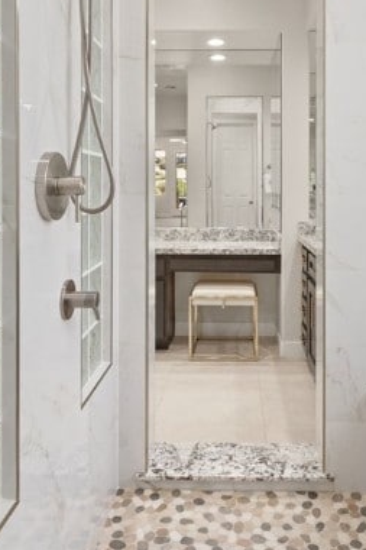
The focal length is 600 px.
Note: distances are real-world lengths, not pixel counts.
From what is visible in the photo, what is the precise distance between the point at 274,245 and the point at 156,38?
1.65 metres

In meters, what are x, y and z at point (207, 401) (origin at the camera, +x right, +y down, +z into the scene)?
(0.14, 0.64, 3.26)

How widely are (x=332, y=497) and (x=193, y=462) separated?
0.55 metres

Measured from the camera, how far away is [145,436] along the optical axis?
8.05ft

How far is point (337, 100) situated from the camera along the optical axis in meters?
2.18

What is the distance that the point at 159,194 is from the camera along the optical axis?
4.44 meters

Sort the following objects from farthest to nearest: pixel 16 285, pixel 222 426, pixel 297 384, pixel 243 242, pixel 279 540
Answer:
pixel 243 242, pixel 297 384, pixel 222 426, pixel 279 540, pixel 16 285

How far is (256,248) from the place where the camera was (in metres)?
4.06

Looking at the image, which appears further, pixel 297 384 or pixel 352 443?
pixel 297 384

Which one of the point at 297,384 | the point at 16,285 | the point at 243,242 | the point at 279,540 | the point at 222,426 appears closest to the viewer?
the point at 16,285

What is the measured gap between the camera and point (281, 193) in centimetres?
394

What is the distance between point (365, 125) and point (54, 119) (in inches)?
49.1

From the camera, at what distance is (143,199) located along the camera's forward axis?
2337mm

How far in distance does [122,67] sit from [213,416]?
1722mm

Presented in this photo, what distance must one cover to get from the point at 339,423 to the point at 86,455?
99 cm

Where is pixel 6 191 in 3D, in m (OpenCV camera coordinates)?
(-0.36, -0.18, 1.27)

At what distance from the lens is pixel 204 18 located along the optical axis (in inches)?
146

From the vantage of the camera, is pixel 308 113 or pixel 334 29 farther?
pixel 308 113

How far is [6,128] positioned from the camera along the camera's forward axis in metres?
1.25

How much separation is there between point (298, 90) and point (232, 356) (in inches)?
71.0

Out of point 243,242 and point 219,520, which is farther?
point 243,242

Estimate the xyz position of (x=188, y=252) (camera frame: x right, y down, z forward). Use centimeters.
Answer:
(4, -16, 408)

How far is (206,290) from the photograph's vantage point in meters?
3.99
